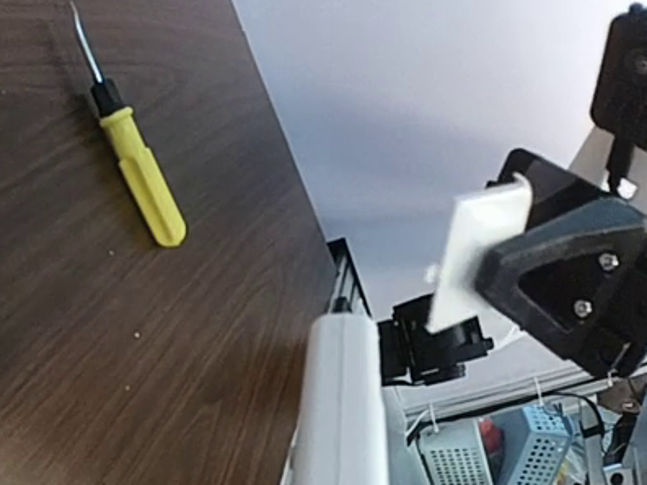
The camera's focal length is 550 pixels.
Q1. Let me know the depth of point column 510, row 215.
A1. 163 millimetres

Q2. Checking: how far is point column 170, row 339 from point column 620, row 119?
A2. 242 millimetres

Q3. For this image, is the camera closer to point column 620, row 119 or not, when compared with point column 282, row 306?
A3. yes

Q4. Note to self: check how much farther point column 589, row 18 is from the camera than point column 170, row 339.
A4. 313 millimetres

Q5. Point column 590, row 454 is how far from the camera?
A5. 792 millimetres

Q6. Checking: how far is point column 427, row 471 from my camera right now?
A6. 864 millimetres

